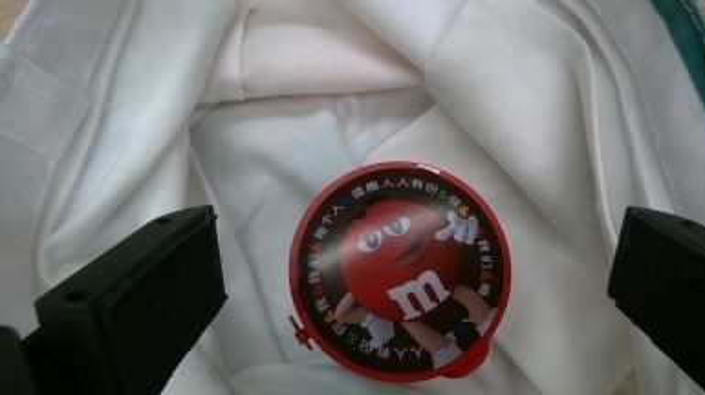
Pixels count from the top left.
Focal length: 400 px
**The round red candy tin — how wide is it in reality? [m]**
0.06 metres

**Depth-wise, which is further back, the round red candy tin or the bag?**
the bag

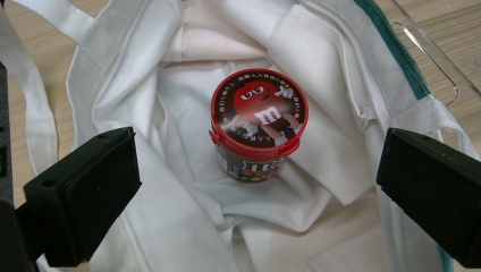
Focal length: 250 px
**Depth-wise, which is further back, the bag or the round red candy tin?**
the bag

